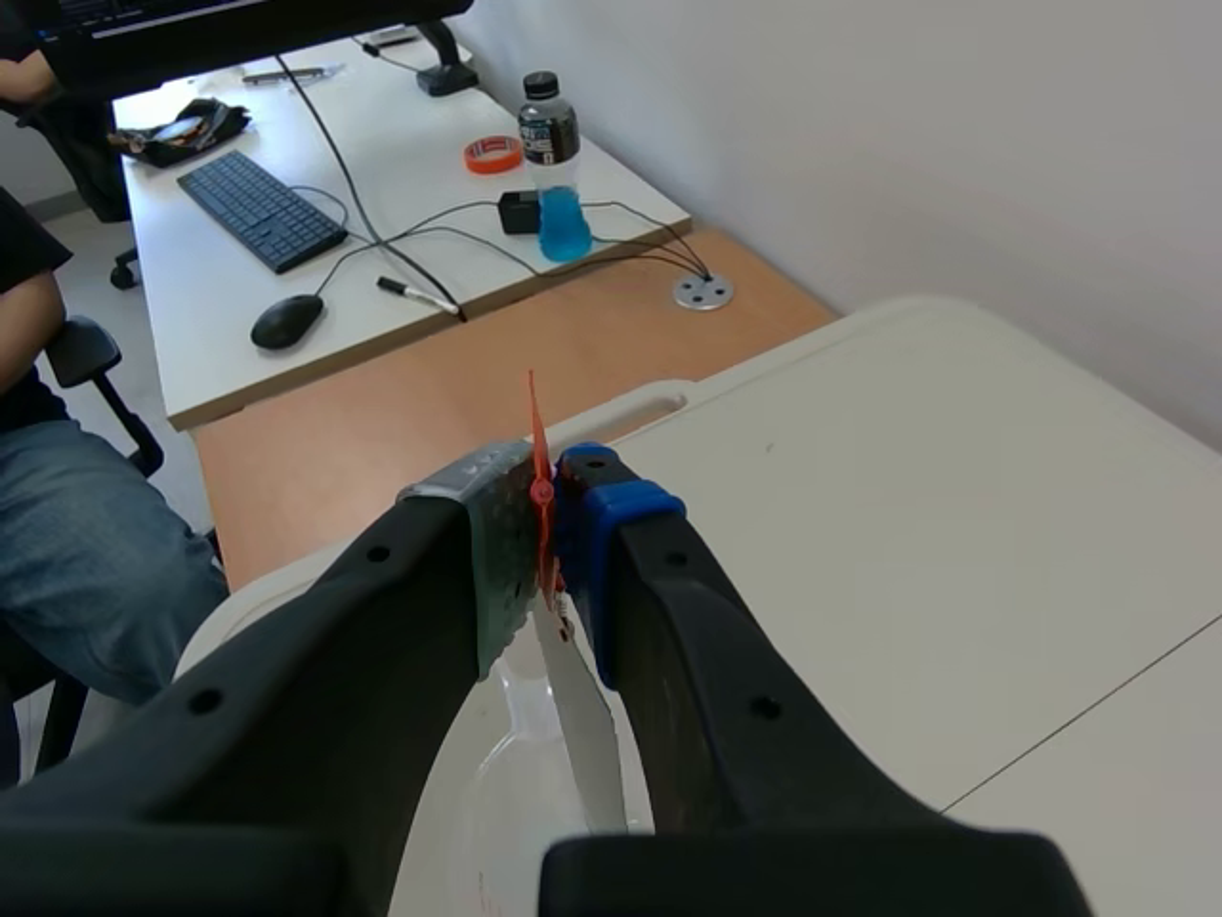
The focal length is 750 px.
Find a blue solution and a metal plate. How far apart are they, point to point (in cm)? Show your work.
Blue solution: at (566, 239), depth ≈ 98.5 cm
Metal plate: at (697, 295), depth ≈ 92.6 cm
Gap across the image ≈ 18.8 cm
Depth gap = 98.5 - 92.6 = 5.9 cm
Total distance = sqrt(gap across the image^2 + depth gap^2) = sqrt(18.8^2 + 5.9^2) = 19.7 cm
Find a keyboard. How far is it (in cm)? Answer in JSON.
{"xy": [273, 220], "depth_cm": 110.3}
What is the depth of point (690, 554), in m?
0.093
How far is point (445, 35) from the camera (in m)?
1.426
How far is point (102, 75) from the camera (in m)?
1.050
